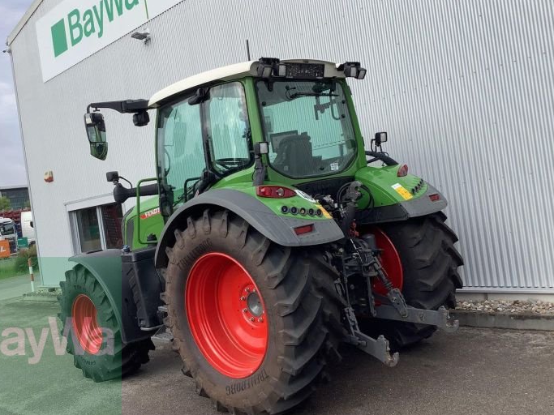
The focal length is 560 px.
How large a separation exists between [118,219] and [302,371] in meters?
9.04

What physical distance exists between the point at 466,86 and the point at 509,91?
465mm

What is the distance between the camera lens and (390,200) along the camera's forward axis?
4561mm

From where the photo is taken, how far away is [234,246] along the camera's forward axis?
369 cm

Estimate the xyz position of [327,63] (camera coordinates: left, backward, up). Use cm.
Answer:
(-42, -462, 120)

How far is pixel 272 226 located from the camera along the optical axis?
3.51m

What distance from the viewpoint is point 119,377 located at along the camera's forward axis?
5.29m

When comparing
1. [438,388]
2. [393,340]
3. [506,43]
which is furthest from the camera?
[506,43]

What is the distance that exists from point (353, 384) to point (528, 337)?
1.90 m

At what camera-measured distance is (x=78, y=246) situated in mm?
12867

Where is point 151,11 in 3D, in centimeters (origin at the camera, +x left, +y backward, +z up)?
(224, -980, 348)

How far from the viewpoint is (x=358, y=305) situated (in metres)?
4.37

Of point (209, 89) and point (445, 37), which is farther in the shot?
point (445, 37)

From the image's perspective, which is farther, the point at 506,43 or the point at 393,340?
the point at 506,43

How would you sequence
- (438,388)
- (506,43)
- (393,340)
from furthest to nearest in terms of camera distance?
(506,43) > (393,340) > (438,388)

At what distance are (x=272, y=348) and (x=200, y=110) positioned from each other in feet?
6.63

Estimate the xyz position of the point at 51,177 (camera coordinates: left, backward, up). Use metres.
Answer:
(5.39, -13.16, 0.71)

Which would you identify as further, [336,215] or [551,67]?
[551,67]

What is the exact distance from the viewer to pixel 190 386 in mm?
4842

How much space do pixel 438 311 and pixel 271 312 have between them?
1334 millimetres

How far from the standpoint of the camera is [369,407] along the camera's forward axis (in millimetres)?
3860

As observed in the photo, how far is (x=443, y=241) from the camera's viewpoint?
4668mm

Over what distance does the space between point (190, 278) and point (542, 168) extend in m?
3.84
